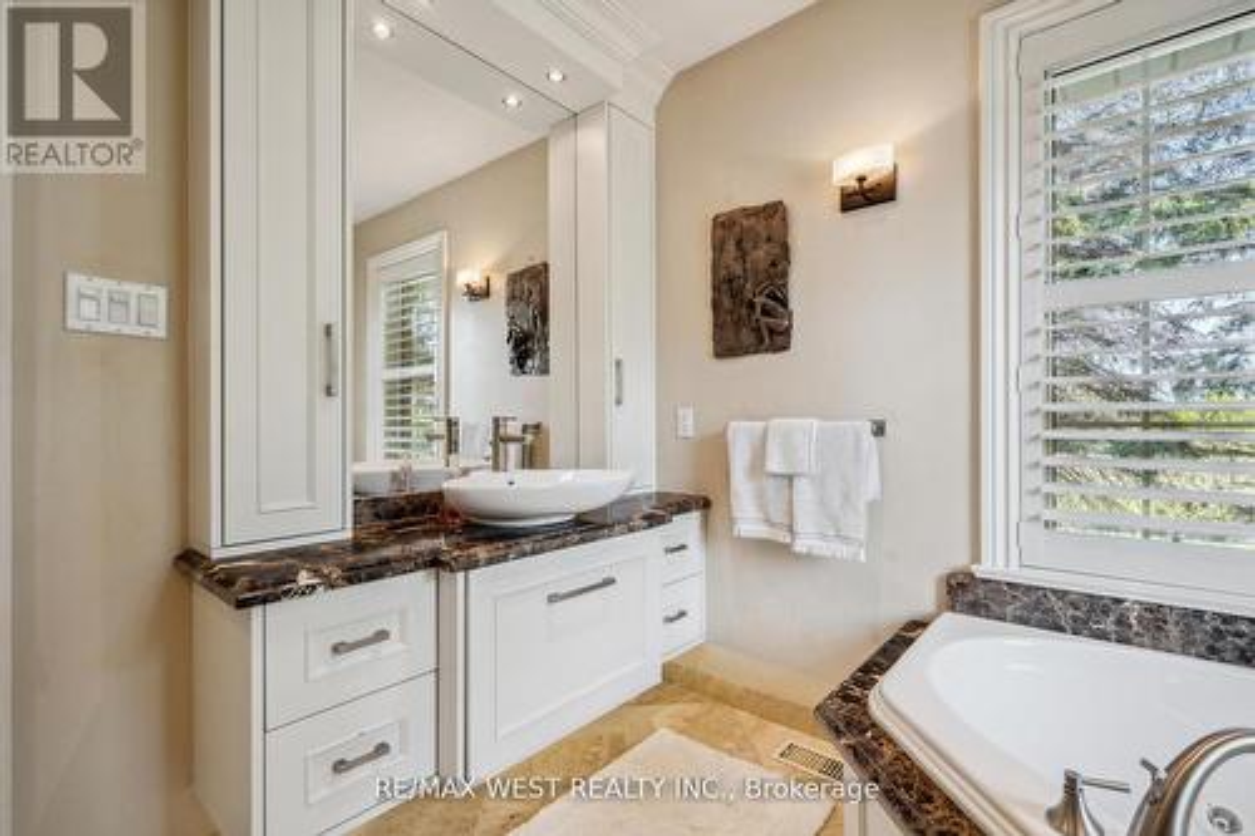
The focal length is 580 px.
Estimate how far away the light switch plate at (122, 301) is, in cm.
131.7
